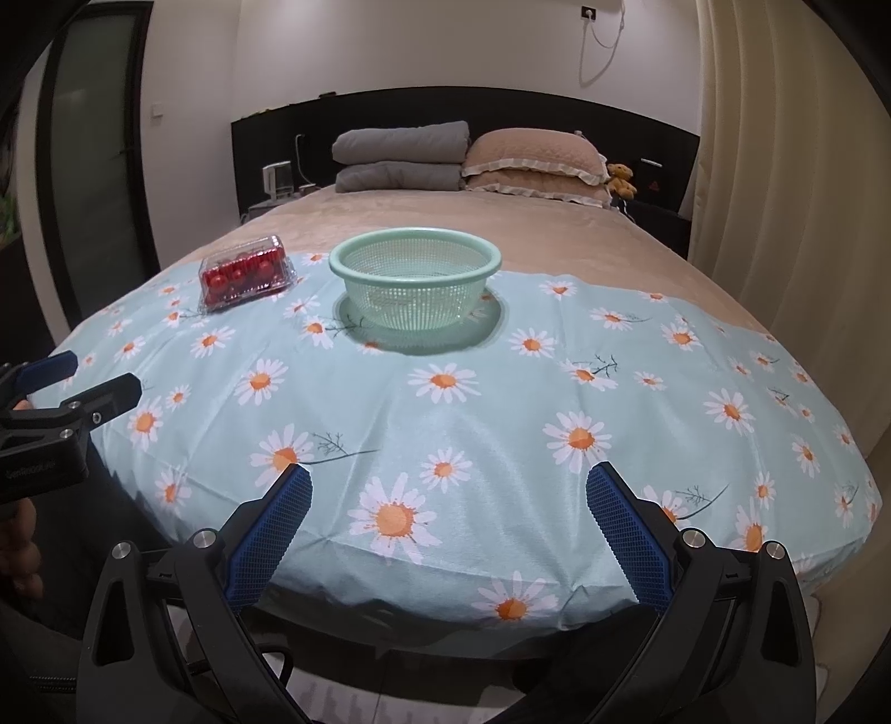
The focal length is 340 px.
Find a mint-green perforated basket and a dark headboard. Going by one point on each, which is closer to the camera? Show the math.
Mint-green perforated basket: at (410, 280), depth ≈ 32.0 cm
Dark headboard: at (626, 137), depth ≈ 139.0 cm
Compare the depths: 32.0 < 139.0
Closer: mint-green perforated basket
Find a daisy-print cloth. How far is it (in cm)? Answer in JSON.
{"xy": [450, 531], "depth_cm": 21.5}
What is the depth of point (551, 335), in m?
0.396
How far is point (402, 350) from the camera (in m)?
0.367
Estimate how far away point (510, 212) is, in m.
0.975
